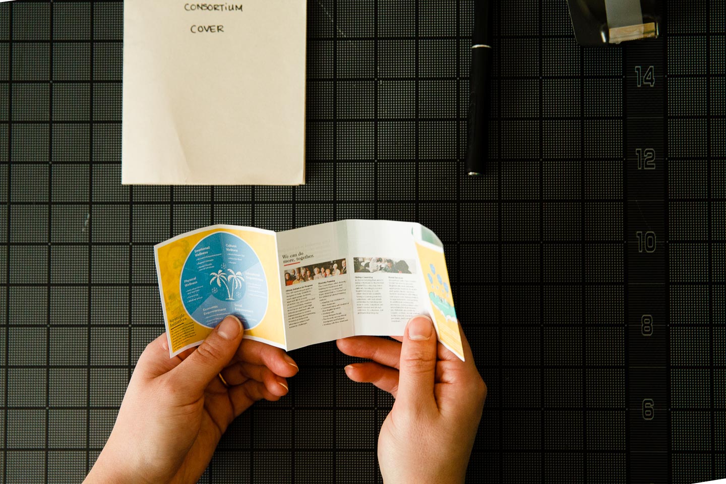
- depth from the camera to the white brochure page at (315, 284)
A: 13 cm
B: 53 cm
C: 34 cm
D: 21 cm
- C
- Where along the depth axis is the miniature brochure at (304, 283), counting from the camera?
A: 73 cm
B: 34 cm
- B
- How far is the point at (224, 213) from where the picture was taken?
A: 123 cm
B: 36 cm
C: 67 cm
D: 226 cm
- B
